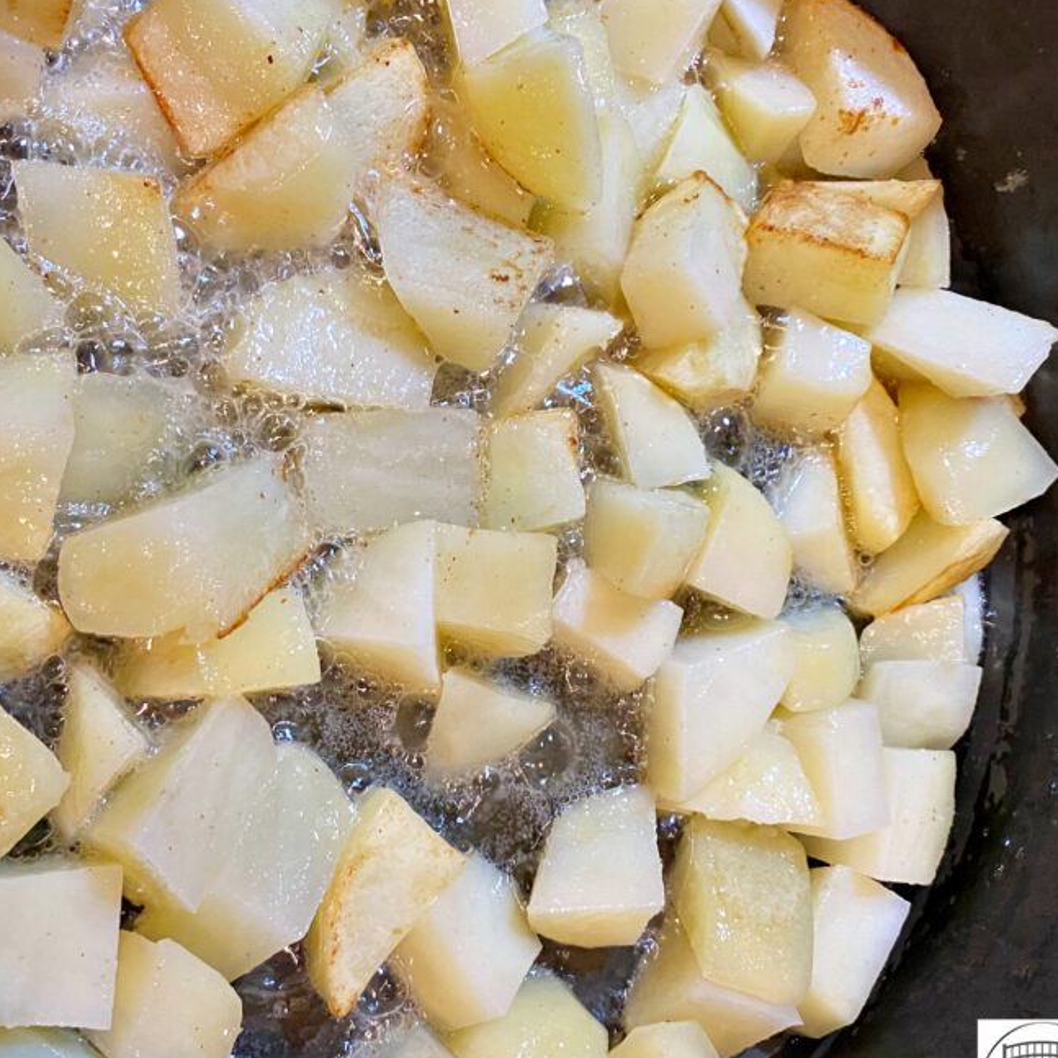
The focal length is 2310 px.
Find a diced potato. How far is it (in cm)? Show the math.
Location: (185, 556)
Edges: (66, 607), (300, 511)
Apparent size = √((300 - 66)² + (607 - 511)²) = 253 px
Actual size ≈ 3.8 cm
Depth = focal length · actual size / apparent size = 2310 · 3.8 / 253 = 34.7 cm
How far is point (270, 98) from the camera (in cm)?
36.7
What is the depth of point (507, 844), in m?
0.39
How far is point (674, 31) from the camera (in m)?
0.39
